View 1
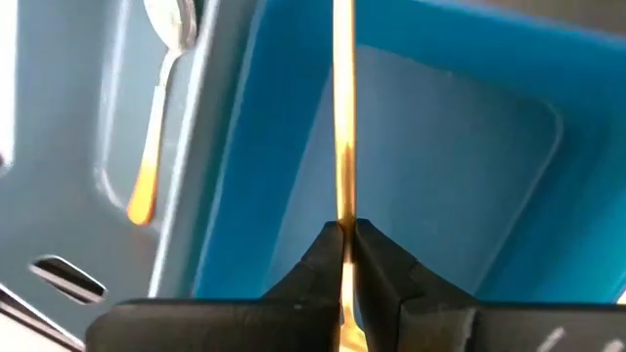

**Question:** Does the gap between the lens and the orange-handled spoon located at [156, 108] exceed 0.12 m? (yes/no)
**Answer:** yes

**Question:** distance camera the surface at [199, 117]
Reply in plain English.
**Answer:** The camera sees the surface at [199, 117] at a depth of 0.105 m.

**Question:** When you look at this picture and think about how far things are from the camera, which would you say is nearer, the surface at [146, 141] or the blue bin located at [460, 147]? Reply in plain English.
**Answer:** The nearer to the camera, of the surface at [146, 141] and the blue bin located at [460, 147], is the blue bin located at [460, 147].

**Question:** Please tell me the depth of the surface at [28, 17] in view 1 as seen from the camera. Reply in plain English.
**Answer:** The estimated depth of the surface at [28, 17] in view 1 from the camera is 0.163 m.

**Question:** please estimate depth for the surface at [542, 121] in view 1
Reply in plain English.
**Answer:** Relative to the camera, the surface at [542, 121] in view 1 sits at a depth of 0.133 m.

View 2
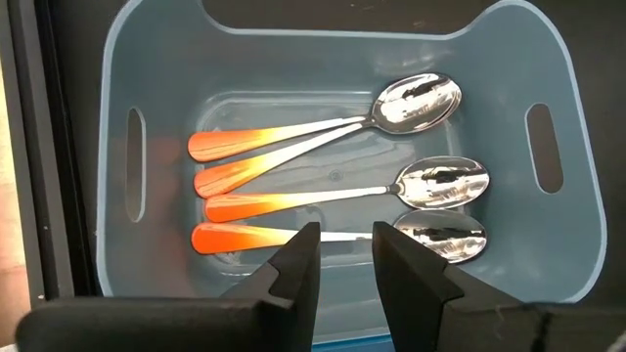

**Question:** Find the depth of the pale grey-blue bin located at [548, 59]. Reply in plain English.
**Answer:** The camera sees the pale grey-blue bin located at [548, 59] at a depth of 0.155 m.

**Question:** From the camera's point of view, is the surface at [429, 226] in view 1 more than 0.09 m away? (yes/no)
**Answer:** yes

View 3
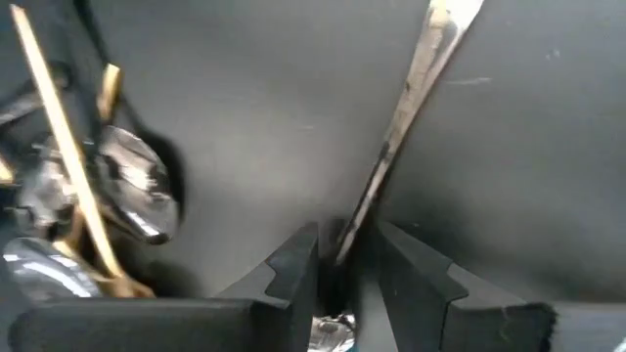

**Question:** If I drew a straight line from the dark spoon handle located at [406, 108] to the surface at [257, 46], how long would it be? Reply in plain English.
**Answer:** The estimated distance from the surface at [257, 46] to the dark spoon handle located at [406, 108] is 0.065 m.

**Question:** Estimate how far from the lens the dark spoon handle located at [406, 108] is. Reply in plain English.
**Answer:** From where the picture was taken, the dark spoon handle located at [406, 108] is about 0.114 m away.

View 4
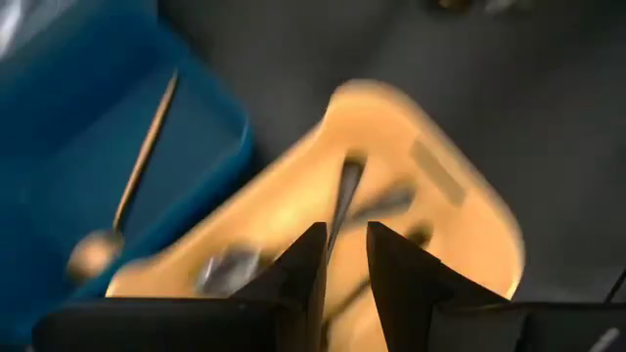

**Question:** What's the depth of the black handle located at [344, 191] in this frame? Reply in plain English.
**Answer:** The estimated depth of the black handle located at [344, 191] from the camera is 0.235 m.

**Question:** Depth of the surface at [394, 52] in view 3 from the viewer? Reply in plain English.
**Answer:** Seen from the camera, the surface at [394, 52] in view 3 lies at a depth of 0.115 m.

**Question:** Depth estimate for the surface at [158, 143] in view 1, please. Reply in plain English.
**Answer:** Relative to the camera, the surface at [158, 143] in view 1 sits at a depth of 0.203 m.

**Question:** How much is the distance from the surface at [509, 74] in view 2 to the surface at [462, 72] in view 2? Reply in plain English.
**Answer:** The actual distance between the surface at [509, 74] in view 2 and the surface at [462, 72] in view 2 is close to 0.027 m.

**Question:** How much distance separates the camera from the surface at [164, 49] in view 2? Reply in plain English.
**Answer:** The surface at [164, 49] in view 2 is at a depth of 0.144 m.

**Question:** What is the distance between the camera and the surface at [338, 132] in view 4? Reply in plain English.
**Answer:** Measured from the camera, the surface at [338, 132] in view 4 is 0.212 m away.

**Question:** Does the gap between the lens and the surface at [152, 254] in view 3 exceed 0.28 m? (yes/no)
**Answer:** no

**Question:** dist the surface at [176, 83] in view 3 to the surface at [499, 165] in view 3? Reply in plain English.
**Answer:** The distance of the surface at [176, 83] in view 3 from the surface at [499, 165] in view 3 is about 0.133 m.

